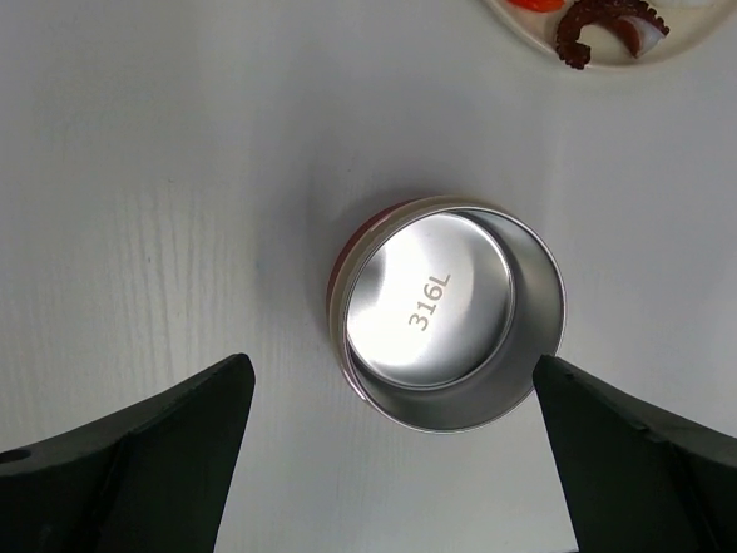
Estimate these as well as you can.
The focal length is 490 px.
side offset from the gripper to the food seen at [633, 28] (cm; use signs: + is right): +12
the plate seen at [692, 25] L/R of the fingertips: right
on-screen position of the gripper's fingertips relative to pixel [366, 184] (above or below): below
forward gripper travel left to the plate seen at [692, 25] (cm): 21
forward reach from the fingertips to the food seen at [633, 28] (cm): 19
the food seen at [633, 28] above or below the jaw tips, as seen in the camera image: above
